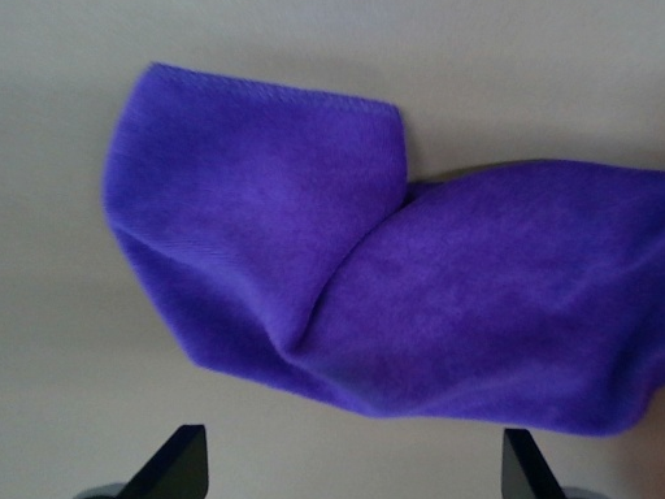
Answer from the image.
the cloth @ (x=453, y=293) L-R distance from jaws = 3.8 cm to the right
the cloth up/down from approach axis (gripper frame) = 3.7 cm up
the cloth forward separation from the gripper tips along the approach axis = 5.6 cm
